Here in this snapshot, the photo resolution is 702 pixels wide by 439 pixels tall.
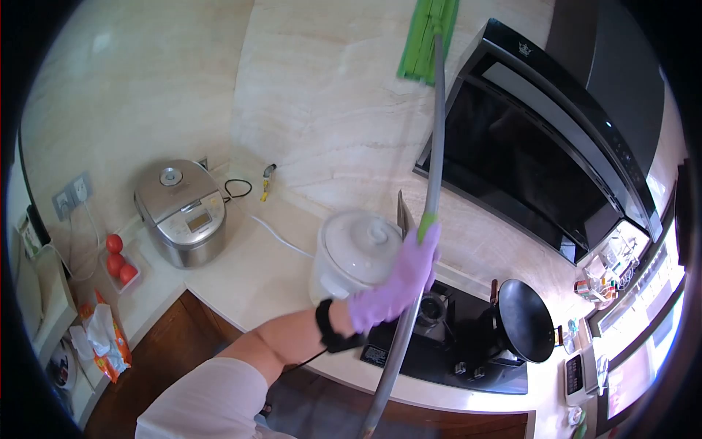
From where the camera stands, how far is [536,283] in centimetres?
77.9

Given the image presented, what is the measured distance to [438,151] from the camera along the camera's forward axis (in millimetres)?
349

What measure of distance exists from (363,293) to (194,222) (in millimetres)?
503

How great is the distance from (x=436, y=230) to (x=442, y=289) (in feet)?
2.046

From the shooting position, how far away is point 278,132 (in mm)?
852

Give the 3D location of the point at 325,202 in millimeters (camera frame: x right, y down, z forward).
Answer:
(-108, -60, 964)

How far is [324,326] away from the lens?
0.285m

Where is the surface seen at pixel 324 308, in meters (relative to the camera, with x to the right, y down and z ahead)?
(-0.037, 0.131, 0.298)

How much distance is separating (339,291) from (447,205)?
0.527m

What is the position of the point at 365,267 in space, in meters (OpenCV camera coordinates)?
(0.034, 0.114, 0.491)

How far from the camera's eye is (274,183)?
988mm

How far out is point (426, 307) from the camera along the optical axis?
706 mm

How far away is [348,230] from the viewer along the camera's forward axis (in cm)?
55.0

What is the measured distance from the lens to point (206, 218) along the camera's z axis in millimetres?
541

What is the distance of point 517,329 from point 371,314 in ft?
2.754

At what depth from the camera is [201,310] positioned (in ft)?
2.379
